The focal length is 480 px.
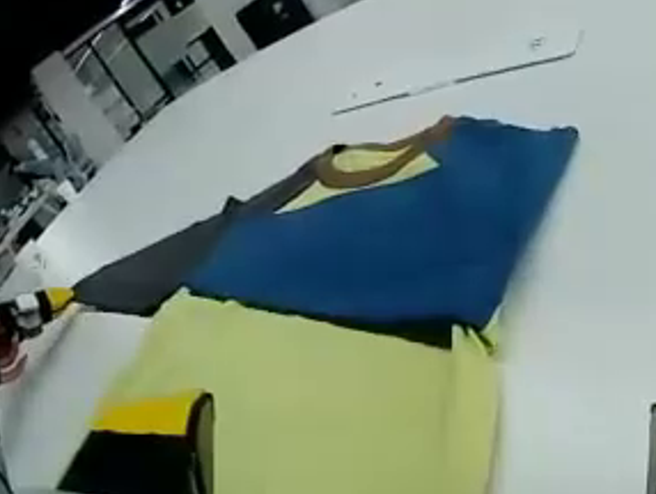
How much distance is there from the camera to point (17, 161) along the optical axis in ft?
16.546

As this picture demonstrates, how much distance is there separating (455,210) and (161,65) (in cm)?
556.3

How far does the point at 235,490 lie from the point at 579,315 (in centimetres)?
18.9

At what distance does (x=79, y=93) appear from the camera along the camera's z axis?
17.097 feet

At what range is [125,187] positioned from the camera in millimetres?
1059

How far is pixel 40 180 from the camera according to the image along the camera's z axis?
5097 millimetres

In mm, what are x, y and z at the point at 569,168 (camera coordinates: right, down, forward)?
(138, -43, 249)

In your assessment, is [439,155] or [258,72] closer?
[439,155]

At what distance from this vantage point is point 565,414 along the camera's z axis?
0.159 meters

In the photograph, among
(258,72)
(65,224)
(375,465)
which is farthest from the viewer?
(65,224)

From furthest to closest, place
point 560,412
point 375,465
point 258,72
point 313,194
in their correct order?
point 258,72 > point 313,194 > point 375,465 > point 560,412

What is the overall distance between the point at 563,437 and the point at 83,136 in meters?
6.146

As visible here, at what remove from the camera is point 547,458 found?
15.1cm

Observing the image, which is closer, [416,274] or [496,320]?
[496,320]

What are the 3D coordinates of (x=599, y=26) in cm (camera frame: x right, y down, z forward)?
(23.4, -19.0, 34.2)

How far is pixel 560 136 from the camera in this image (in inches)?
10.44

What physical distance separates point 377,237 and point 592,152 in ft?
0.468

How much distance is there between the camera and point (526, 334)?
0.642 ft

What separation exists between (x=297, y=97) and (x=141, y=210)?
1.090ft

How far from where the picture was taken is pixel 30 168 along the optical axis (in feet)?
16.511

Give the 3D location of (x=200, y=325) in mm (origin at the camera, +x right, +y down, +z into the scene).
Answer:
(-99, 62, 364)

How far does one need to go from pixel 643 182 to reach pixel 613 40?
186mm
